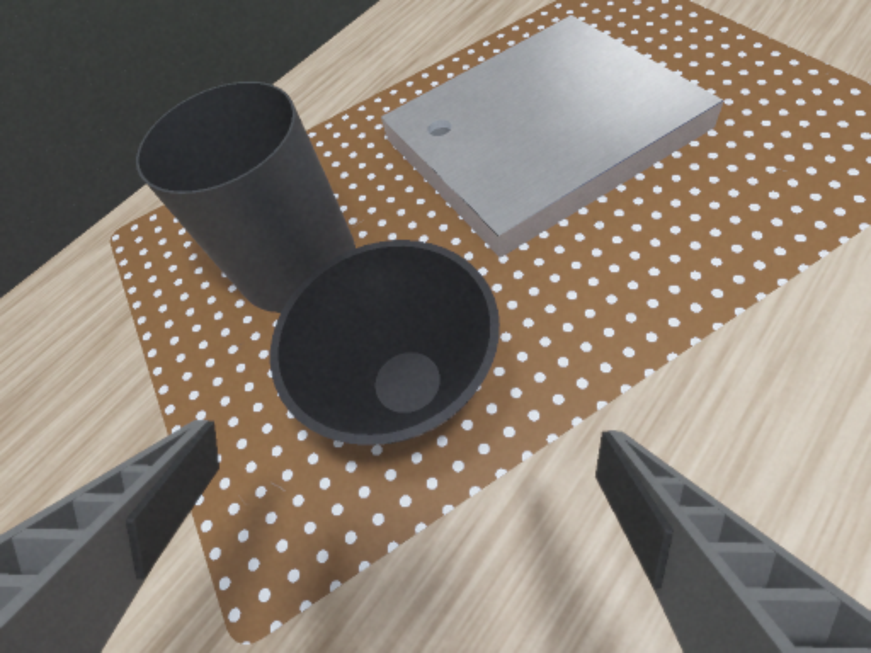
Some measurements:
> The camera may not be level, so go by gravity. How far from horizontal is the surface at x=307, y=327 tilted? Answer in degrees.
Approx. 65 deg.
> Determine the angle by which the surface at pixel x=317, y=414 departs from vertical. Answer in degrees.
Approx. 25 deg.
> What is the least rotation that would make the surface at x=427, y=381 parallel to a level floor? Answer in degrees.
Approx. 0 deg.
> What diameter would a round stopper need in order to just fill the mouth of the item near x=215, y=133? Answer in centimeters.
Approx. 7.8 cm.
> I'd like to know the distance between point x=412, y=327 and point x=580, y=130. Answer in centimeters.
Approx. 17.0 cm.
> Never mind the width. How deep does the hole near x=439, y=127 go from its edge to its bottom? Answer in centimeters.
Approx. 0.6 cm.
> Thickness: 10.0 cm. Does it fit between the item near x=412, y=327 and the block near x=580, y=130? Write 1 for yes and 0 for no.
0
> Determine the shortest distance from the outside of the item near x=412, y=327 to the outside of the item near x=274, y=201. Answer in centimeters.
Approx. 2.9 cm.
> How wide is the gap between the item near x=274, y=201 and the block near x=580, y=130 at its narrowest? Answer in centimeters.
Approx. 6.4 cm.
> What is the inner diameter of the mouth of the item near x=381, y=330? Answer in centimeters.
Approx. 9.7 cm.
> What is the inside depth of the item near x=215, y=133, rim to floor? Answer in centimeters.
Approx. 9.8 cm.
